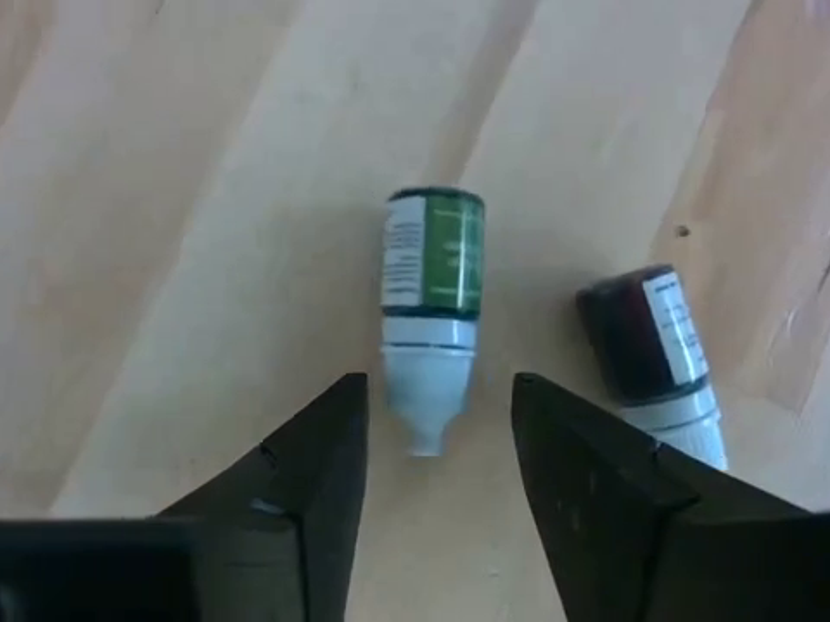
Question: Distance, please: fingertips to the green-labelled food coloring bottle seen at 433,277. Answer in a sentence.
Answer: From the fingertips, the distance to the green-labelled food coloring bottle seen at 433,277 comes to 2.7cm.

